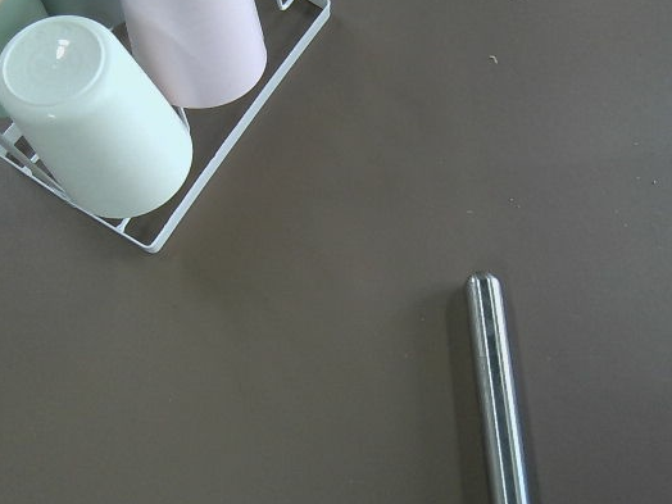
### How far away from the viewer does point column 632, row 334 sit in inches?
Somewhere near 15.8 in.

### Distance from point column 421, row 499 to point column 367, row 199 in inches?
Roughly 8.0 in in a straight line.

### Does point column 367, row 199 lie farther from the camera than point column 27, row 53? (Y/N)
Y

